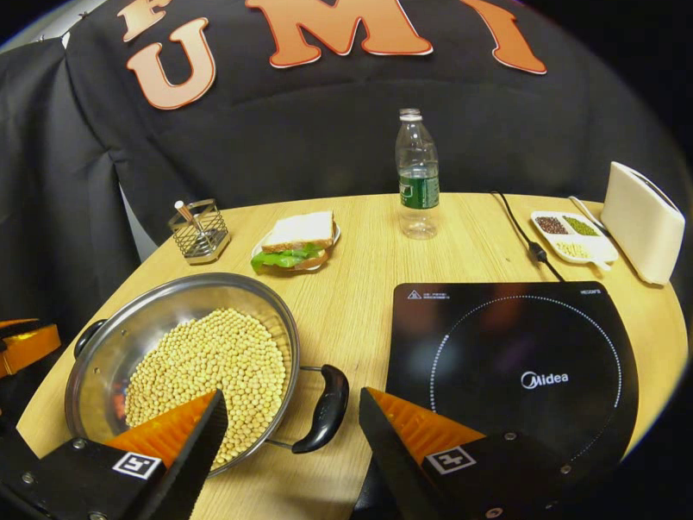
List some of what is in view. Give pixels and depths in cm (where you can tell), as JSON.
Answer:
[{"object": "light wooden table", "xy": [372, 252], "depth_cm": 39.4}, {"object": "white plate", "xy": [336, 235]}, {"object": "flat black induction cooktop", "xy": [509, 365], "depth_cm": 17.5}, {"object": "white boxy appliance", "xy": [644, 223]}, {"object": "shiny round steel pot", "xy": [120, 334], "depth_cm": 21.5}, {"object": "wire mesh utensil holder", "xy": [197, 231]}]

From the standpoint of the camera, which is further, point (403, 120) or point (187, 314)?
point (403, 120)

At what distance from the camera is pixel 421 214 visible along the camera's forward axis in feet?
1.255

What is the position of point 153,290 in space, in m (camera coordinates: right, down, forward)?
(-0.213, 0.036, 0.251)

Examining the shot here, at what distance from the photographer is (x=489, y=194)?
52.7 cm

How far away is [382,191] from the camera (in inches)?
25.68

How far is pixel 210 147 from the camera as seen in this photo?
23.42 inches

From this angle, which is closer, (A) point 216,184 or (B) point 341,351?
(B) point 341,351

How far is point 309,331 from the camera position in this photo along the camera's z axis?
28.7 centimetres

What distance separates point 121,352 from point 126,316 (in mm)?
49

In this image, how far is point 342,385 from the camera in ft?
0.522

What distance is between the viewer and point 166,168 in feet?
2.017

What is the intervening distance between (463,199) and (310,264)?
1.184 ft

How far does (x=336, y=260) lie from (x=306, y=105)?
1.380 ft

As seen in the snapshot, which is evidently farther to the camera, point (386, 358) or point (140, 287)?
point (140, 287)

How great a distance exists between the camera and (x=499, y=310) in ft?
0.727

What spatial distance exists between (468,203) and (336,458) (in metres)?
0.508

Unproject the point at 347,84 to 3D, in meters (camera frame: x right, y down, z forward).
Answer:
(0.029, -0.427, 0.482)
